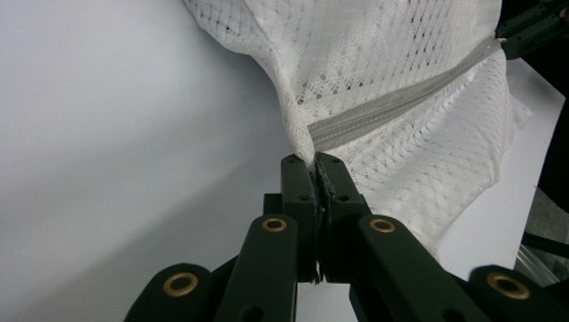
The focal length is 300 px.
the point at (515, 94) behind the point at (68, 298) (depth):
20.8 cm
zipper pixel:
(396, 101)
